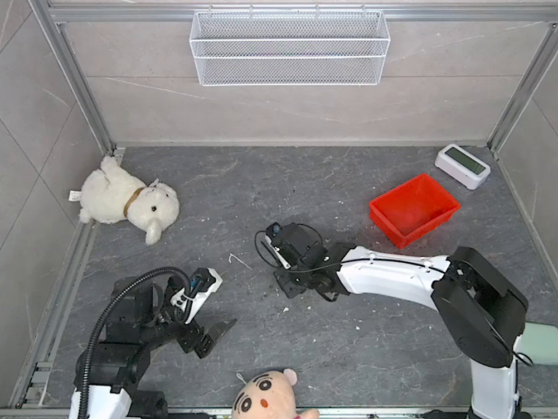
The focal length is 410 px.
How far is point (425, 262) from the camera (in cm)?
55.7
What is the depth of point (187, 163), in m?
1.195
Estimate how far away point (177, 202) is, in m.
1.055
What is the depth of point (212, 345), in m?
0.692
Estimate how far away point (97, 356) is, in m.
0.553
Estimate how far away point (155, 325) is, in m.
0.637
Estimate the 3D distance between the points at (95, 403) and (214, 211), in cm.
61.0
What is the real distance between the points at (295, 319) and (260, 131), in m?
0.582
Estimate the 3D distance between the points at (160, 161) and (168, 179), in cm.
7.8
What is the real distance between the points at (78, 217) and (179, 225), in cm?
24.6
